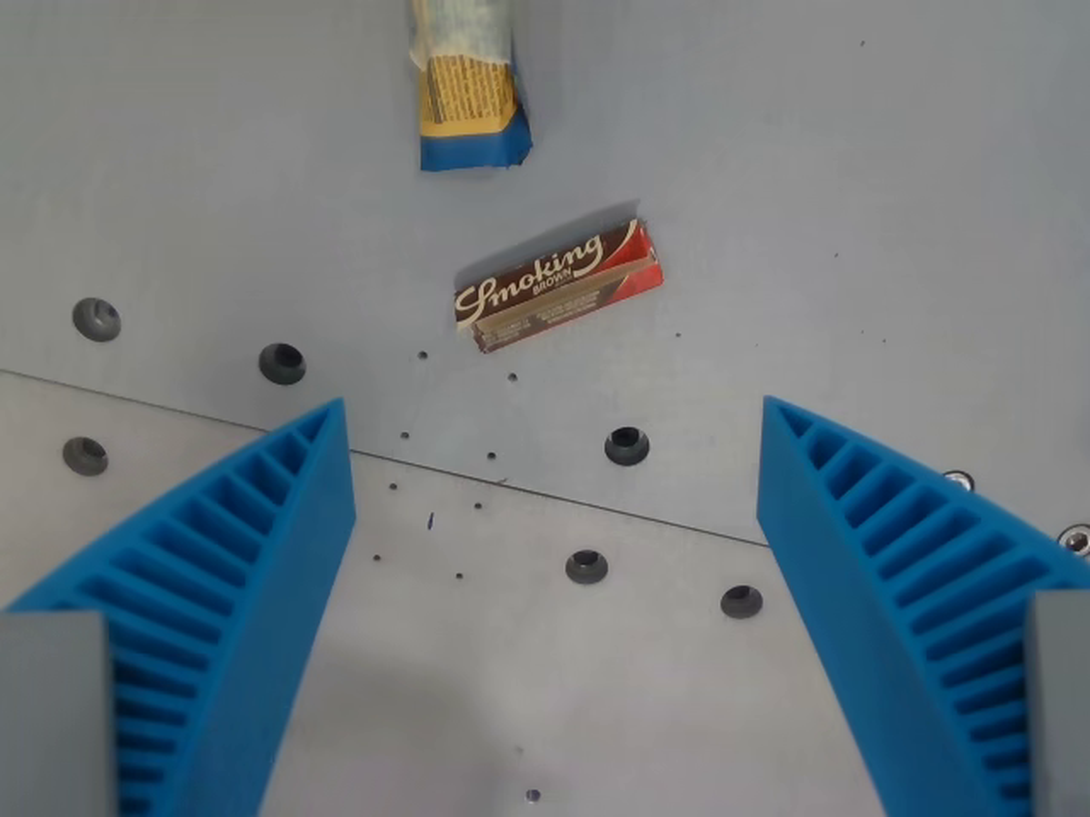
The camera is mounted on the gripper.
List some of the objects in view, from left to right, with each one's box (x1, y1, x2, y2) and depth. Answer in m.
yellow and blue pouch: [412, 0, 531, 172], 0.336 m
brown rolling paper pack: [455, 220, 664, 352], 0.362 m

